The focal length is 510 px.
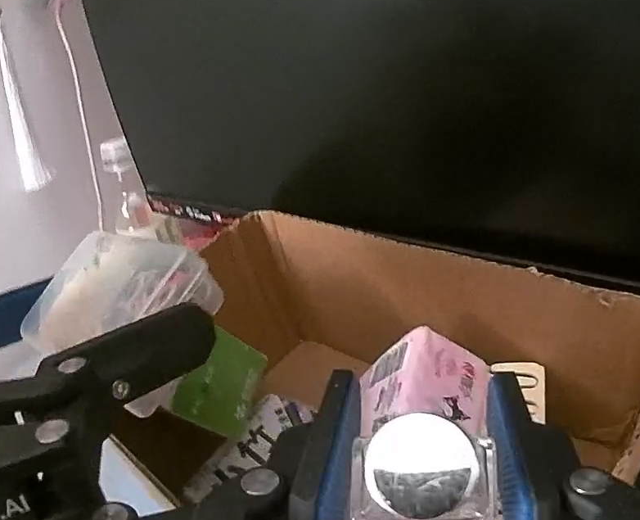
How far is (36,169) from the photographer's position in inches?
15.26

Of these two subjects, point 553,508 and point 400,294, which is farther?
point 400,294

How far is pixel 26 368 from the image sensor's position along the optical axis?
40.5 centimetres

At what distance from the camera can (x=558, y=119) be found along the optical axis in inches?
6.48

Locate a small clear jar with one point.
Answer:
(421, 471)

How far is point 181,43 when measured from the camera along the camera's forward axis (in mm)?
263

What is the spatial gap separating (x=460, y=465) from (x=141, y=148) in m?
0.331

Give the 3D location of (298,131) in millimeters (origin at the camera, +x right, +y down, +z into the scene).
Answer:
(-12, -64, 249)

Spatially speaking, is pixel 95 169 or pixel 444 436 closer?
pixel 444 436

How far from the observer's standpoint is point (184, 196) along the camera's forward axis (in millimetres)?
352

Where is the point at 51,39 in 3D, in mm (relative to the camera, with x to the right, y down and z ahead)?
(-247, -187, 371)

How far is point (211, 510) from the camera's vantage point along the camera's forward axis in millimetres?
72

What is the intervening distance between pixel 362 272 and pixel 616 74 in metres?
0.161

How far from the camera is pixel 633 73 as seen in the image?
0.137 m

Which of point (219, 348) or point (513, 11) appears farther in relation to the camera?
point (219, 348)

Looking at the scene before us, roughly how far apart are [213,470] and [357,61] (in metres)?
0.199

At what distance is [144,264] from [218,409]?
0.335ft

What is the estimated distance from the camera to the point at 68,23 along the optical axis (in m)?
0.351
